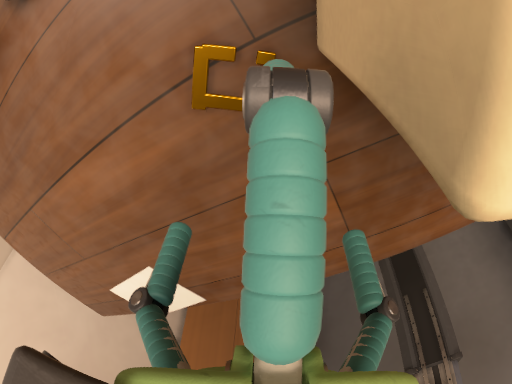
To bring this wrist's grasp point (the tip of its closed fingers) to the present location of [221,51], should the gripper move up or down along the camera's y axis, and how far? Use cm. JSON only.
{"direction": "up", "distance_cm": 11.6}

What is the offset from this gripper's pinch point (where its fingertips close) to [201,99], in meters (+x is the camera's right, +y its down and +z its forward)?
(-0.056, -0.083, 0.094)

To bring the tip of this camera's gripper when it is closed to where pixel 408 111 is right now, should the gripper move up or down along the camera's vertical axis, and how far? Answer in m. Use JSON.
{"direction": "up", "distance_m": 0.022}

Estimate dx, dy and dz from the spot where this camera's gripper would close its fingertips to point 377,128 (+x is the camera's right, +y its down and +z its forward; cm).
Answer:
(11.2, -6.3, 10.7)

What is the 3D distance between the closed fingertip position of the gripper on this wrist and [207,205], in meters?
0.193

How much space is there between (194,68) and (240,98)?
0.049 m

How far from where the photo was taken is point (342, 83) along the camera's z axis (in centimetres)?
21.3

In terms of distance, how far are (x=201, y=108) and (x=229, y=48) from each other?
0.201 ft

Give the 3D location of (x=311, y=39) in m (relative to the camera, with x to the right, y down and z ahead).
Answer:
(0.045, -0.125, 0.190)

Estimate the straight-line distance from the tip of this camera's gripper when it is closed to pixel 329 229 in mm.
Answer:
222

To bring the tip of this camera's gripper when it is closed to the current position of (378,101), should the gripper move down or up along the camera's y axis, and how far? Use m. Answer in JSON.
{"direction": "up", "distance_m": 0.032}

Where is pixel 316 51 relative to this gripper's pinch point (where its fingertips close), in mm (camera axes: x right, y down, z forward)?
(43, -118, 66)

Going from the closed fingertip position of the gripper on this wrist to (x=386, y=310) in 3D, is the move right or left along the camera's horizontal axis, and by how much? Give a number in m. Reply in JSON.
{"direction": "right", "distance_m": 0.052}

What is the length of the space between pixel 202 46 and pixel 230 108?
62 mm

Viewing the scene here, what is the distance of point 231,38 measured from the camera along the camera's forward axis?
7.61 inches

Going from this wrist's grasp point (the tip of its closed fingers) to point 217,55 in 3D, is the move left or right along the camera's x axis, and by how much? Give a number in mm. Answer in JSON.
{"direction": "left", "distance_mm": 39}

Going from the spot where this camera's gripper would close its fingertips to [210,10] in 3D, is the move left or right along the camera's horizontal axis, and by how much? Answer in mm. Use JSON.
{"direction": "left", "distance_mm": 44}

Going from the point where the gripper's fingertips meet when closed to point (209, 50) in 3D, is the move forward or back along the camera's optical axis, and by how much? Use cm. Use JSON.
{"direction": "forward", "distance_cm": 6.6}

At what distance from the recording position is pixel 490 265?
79.2cm

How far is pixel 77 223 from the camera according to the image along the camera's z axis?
0.352 metres
